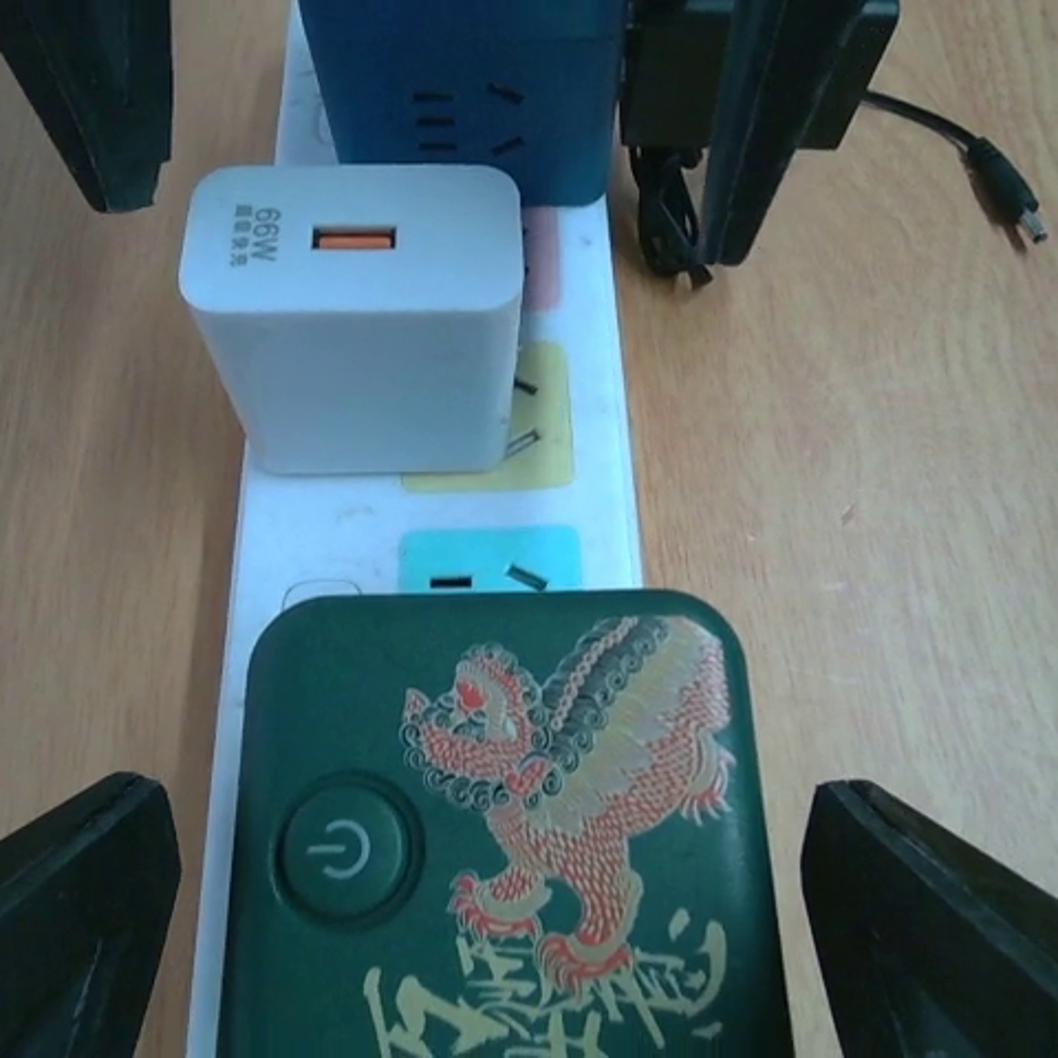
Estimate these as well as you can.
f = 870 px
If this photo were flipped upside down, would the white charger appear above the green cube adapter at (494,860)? no
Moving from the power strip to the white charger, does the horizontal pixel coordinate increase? no
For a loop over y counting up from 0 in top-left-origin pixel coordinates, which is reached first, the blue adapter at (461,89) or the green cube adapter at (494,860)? the blue adapter
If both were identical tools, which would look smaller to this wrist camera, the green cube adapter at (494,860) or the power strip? the power strip
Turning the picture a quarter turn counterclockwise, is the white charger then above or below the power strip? below
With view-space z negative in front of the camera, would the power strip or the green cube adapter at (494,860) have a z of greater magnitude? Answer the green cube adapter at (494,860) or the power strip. the power strip
